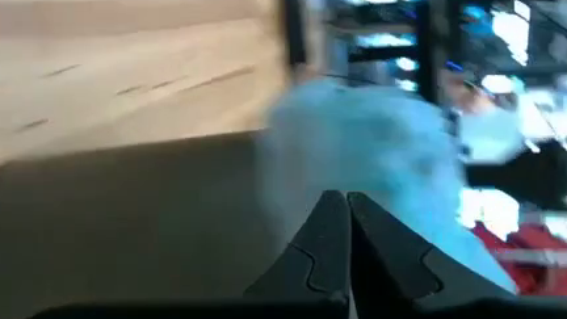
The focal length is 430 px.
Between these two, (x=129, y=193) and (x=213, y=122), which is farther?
(x=213, y=122)

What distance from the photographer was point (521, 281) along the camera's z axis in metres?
2.14

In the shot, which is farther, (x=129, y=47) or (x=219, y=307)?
(x=129, y=47)

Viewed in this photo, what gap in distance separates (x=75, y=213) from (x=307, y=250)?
0.18 m

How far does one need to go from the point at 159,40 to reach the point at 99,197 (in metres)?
0.21

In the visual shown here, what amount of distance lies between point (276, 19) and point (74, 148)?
1.316 ft

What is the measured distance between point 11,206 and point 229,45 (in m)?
0.32

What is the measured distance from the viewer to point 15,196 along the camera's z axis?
232 mm

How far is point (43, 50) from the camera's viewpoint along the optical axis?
27.8 cm

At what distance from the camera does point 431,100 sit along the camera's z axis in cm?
95.7

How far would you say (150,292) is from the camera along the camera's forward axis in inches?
7.71

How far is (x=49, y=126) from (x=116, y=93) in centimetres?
6.5

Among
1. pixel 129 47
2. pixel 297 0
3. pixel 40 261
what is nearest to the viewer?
pixel 40 261

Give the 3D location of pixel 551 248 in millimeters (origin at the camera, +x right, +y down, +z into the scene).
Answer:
(1499, 499, 2296)

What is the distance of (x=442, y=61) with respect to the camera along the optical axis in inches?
36.87

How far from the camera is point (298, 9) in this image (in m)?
0.65

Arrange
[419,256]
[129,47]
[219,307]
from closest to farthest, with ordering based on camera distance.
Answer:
[219,307] < [419,256] < [129,47]

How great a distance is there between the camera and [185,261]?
0.631ft

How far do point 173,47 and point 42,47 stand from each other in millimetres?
143

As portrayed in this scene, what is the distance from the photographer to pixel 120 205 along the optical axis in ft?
0.69

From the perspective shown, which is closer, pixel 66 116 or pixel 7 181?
pixel 7 181

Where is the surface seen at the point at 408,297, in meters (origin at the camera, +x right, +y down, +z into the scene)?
(0.017, 0.019, 0.058)

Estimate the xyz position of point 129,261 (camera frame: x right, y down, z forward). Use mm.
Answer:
(-70, 47, 202)
